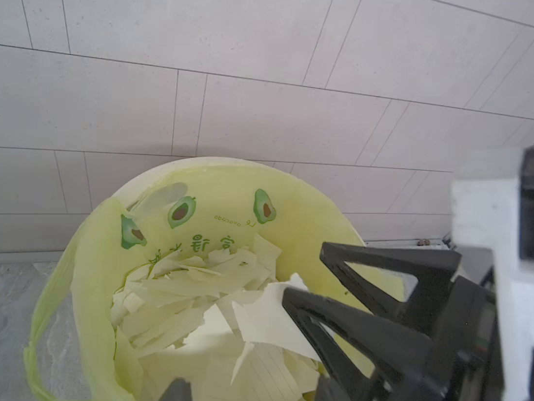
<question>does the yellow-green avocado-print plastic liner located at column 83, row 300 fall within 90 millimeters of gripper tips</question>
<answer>No</answer>
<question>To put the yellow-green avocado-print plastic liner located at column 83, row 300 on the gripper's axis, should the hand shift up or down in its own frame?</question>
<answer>Down</answer>
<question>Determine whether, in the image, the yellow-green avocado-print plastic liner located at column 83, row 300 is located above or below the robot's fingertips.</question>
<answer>Above</answer>
